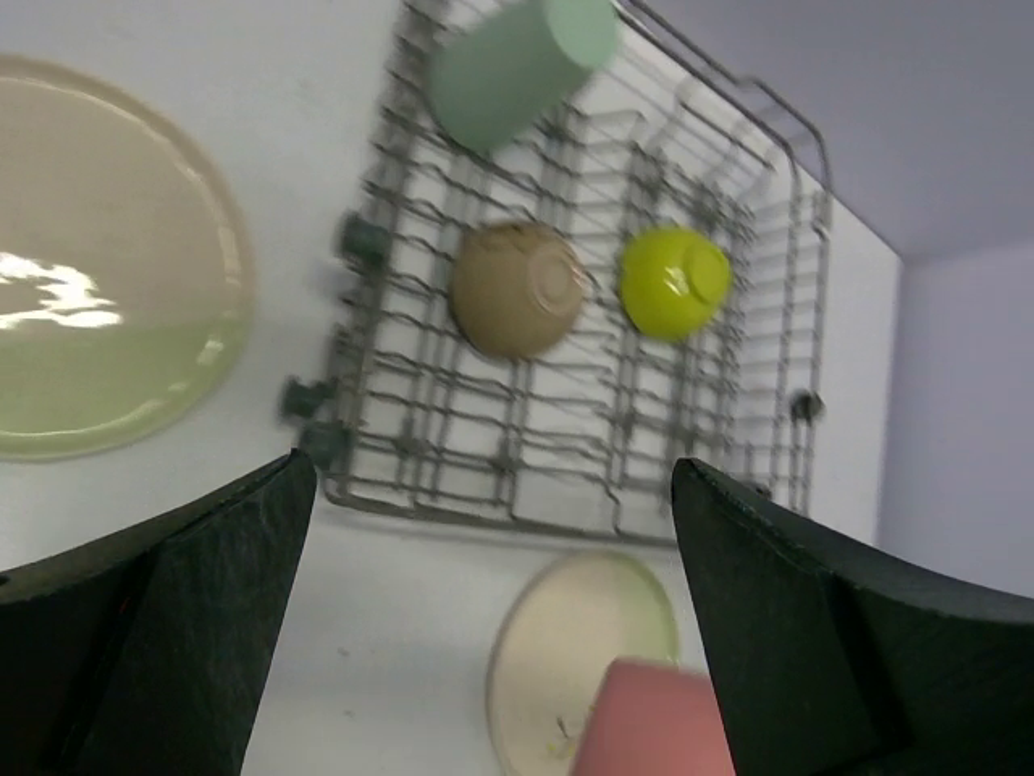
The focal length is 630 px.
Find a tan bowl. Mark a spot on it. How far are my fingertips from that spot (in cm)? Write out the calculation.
Where the fingertips would meet: at (489, 467), depth: about 14.9 cm
Tan bowl: at (519, 278), depth: about 44.2 cm
Forward = object depth - fingertip depth = 44.2 - 14.9 = 29.3 cm
Right of the fingertips: about 0.9 cm
Down from the fingertips: about -9.7 cm
Total distance = sqrt(forward^2 + right^2 + down^2) = sqrt(29.3^2 + 0.9^2 + (-9.7)^2) = 30.9 cm
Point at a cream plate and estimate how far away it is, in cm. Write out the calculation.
Location: (126, 282)
Edge pixels: (126, 96), (126, 442)
Span in pixels = 442 - 96 = 346 px
Real span: about 19.8 cm
Distance = focal length * real span / span in pixels = 630 * 19.8 / 346 = 36.1 cm
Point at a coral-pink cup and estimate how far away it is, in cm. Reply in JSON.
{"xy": [655, 723], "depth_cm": 20.3}
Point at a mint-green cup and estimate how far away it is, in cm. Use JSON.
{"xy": [511, 68], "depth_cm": 40.5}
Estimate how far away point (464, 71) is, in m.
0.433
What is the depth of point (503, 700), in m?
0.486
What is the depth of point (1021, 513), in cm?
76.5
